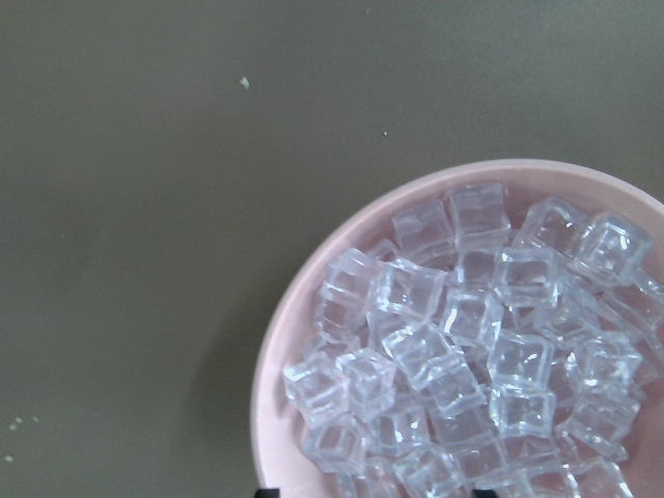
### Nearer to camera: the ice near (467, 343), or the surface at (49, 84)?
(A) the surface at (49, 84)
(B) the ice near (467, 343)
(B) the ice near (467, 343)

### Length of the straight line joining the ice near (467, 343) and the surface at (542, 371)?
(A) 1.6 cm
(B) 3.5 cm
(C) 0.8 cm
(B) 3.5 cm

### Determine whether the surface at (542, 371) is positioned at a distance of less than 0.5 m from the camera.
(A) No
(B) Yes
(B) Yes

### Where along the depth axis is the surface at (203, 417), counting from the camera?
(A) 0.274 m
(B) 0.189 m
(A) 0.274 m

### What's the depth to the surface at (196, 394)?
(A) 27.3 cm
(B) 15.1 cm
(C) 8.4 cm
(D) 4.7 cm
(A) 27.3 cm

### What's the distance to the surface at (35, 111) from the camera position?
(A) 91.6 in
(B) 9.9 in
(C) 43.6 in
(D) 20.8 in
(B) 9.9 in

